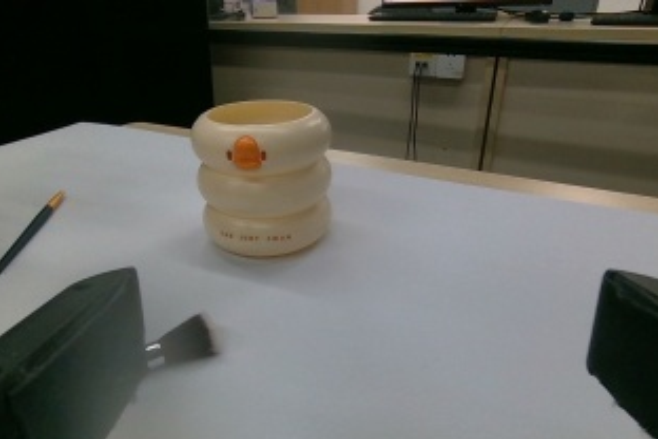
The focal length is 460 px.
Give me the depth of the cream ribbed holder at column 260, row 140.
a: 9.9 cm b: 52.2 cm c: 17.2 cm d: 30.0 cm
d
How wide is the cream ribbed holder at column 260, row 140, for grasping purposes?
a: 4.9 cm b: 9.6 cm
b
